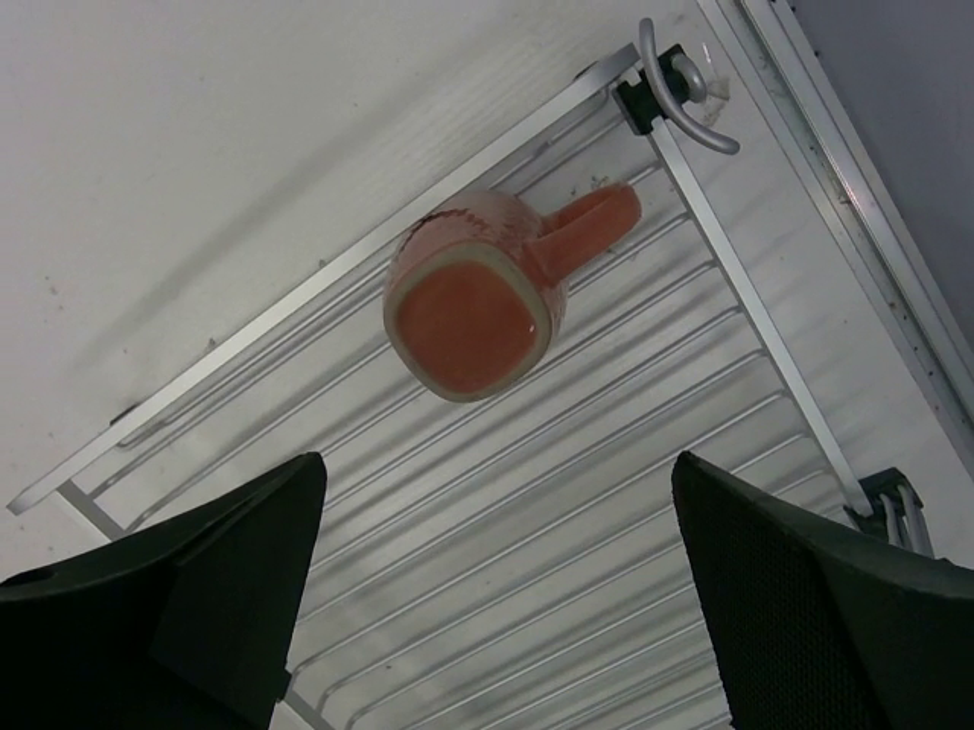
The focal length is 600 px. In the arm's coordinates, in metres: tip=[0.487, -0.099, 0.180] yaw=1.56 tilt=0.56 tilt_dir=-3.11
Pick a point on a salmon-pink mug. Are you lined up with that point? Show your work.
Salmon-pink mug: pixel (475, 288)
Going straight down, the gripper lands at: (497, 401)
Error right in the image: about -0.005 m
Error up in the image: about 0.034 m
Image right, in the arm's axes = (cos(yaw), sin(yaw)) = (cos(1.56), sin(1.56)) = (0.011, 1.000)
Image up, in the arm's axes = (-sin(yaw), cos(yaw)) = (-1.000, 0.011)
Move = error right * image right + error up * image up = -0.005 * (0.011, 1.000) + 0.034 * (-1.000, 0.011) = (-0.034, -0.005) m
Goal = tip + move = (0.487, -0.099) + (-0.034, -0.005) = (0.453, -0.104) m
Length of the move = sqrt((-0.034)^2 + (-0.005)^2) = 0.034 m
Lined up (within 0.02 m)? 0.034 >= 0.02, so no
